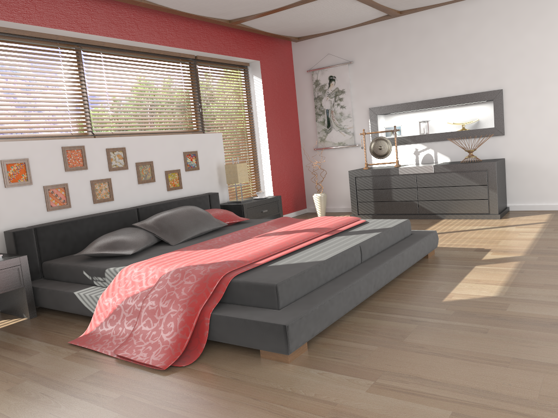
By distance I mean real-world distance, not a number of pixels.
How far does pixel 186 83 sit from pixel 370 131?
96.5 inches

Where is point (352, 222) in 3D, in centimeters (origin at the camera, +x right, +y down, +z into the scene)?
(57, 11, 374)

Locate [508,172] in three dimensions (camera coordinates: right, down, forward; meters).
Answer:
(2.60, -0.42, 5.47)

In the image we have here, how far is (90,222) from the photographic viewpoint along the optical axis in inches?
152

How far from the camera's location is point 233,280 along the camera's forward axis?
2478mm

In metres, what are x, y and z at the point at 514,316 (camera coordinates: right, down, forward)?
(1.18, 0.54, 2.43)

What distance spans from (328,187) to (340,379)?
4.98 meters

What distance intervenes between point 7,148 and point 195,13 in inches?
89.3

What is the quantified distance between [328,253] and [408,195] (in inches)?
119

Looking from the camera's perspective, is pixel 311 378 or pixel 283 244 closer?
pixel 311 378

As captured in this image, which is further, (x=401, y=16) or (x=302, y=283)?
(x=401, y=16)

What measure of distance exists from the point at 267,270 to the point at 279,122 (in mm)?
4212

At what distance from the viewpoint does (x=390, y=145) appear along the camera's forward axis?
5.89 metres

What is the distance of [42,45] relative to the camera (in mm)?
4031

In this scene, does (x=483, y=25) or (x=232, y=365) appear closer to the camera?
(x=232, y=365)

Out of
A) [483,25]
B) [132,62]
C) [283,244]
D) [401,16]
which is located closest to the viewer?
[283,244]

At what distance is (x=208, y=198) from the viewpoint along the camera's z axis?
16.3 feet

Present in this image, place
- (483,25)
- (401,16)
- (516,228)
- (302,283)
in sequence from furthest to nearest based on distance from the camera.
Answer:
(401,16) > (483,25) > (516,228) > (302,283)

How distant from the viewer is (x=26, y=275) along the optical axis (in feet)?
10.4

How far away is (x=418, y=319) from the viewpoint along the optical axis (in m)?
2.51

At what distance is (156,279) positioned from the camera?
272cm

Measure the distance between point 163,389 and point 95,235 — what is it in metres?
2.19

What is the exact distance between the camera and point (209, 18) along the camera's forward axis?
16.4 feet
